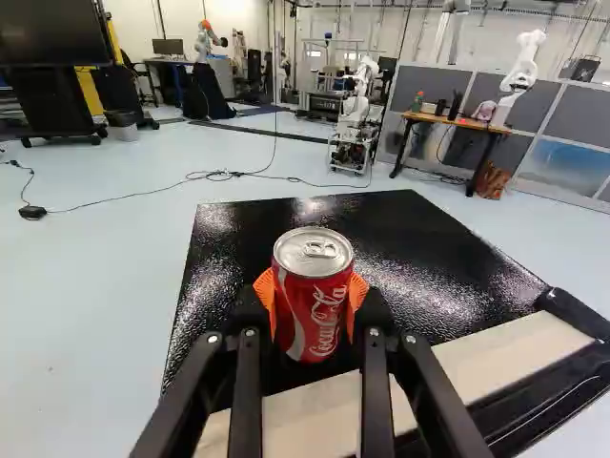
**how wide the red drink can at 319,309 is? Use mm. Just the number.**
52

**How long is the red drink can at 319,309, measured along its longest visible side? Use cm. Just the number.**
11.5

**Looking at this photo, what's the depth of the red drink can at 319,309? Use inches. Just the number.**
6.5

